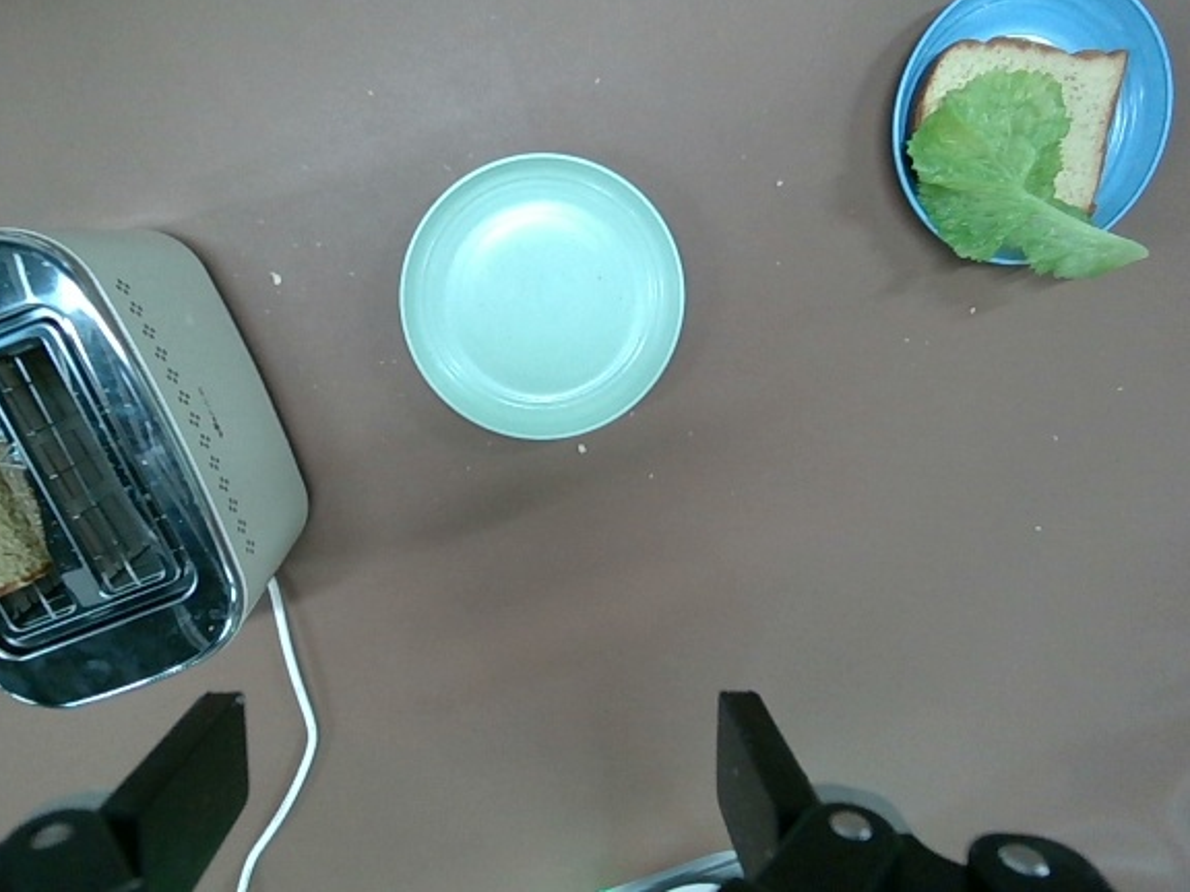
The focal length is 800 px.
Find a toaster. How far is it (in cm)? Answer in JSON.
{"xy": [207, 430], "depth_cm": 45.0}
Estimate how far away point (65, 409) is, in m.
0.414
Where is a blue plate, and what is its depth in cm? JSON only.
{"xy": [1151, 145], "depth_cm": 55.7}
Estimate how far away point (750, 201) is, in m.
0.575
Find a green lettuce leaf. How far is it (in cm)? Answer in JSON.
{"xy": [994, 180], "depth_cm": 53.4}
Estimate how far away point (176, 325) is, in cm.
46.4
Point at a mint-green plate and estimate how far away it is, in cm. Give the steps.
Pixel: (542, 296)
Edge pixels: (542, 153), (542, 440)
Span in the image = 440 − 153 = 287 px
Actual span ≈ 20.1 cm
Depth = focal length × actual span / span in the image = 800 × 20.1 / 287 = 56.0 cm
